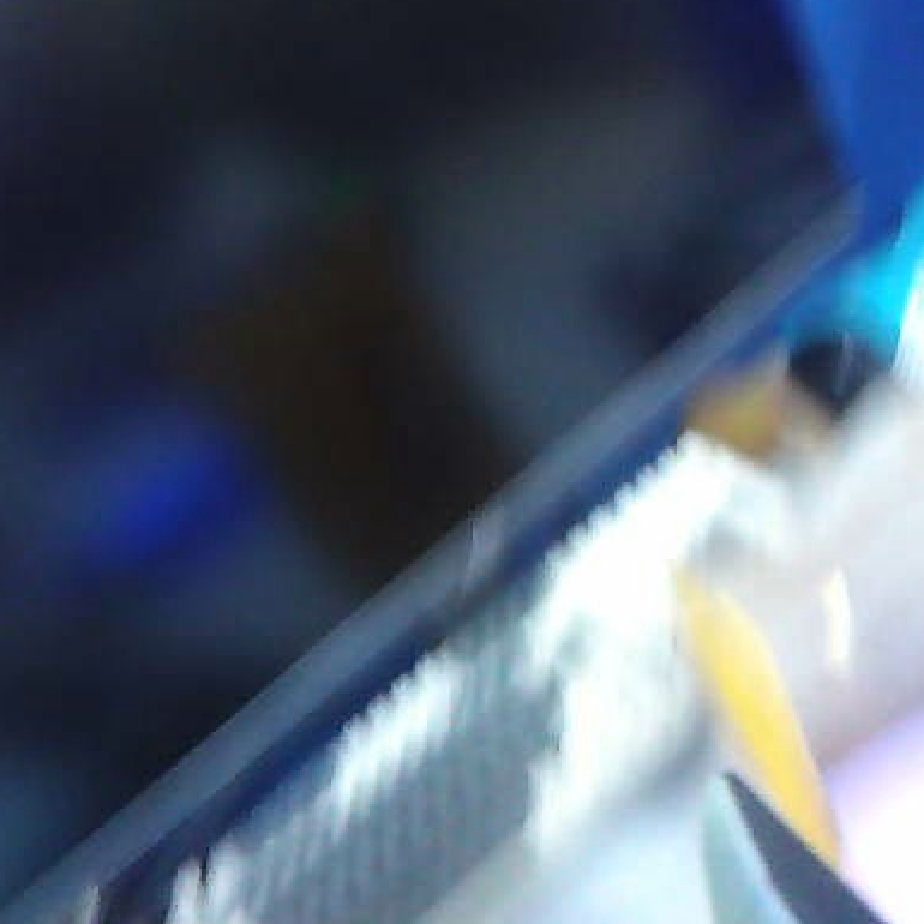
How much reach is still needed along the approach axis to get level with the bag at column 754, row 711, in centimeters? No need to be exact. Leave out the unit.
16

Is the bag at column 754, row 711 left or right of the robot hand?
right

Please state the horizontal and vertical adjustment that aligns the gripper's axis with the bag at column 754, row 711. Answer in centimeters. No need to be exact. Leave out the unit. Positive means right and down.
[11, 16]

